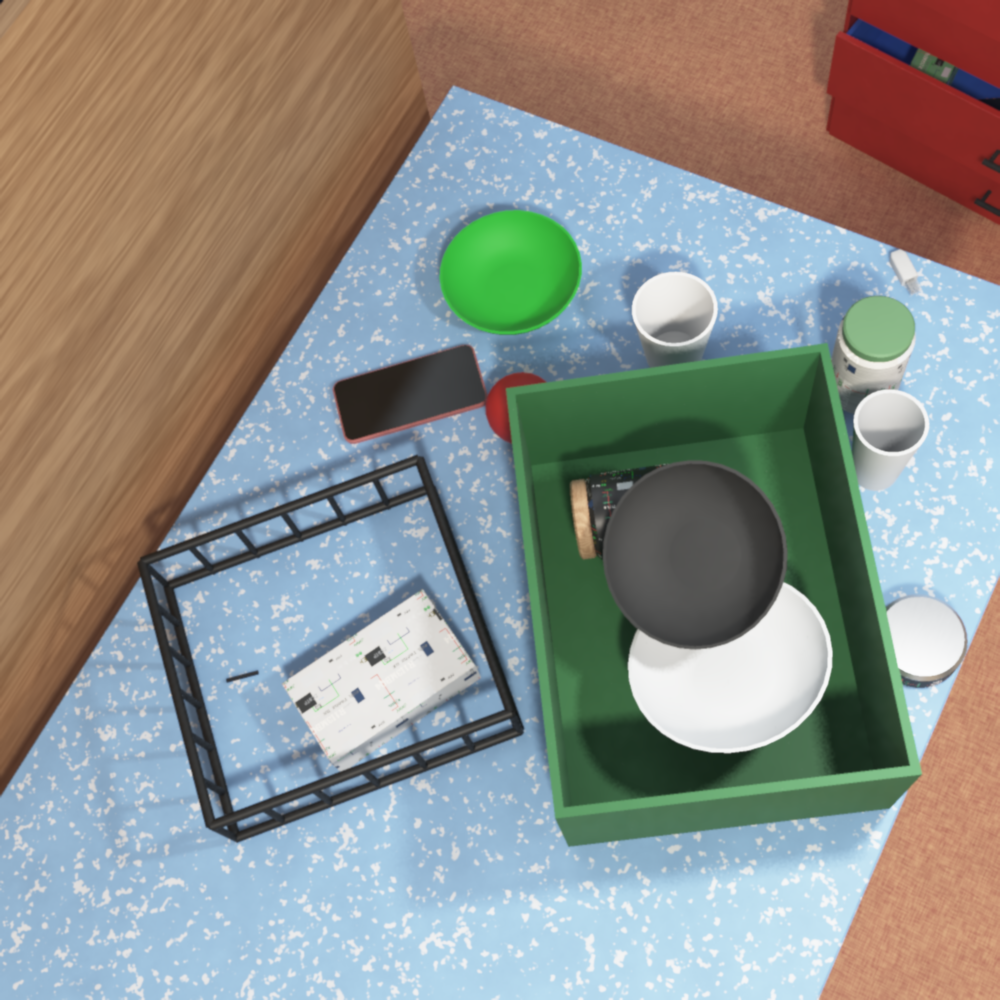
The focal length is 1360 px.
> Tell me the distance from the camera to the phone at (x=409, y=394). Use cm. Write numbers in words.
One hundred forty-seven centimetres.
> The bowl at (x=695, y=554) is how far from the camera? Use cm. Write numbers in words.
One hundred twenty-four centimetres.
> For this image, determine the depth of the cup at (x=886, y=432). Use cm. Write numbers in words.
One hundred thirty-five centimetres.
> Find the distance between the jar at (x=872, y=349) and the camera. Use cm. Write numbers in words.
One hundred twenty-nine centimetres.
> Give me the depth of the surface at (x=585, y=695). Use cm. Write numbers in words.
One hundred thirty-three centimetres.
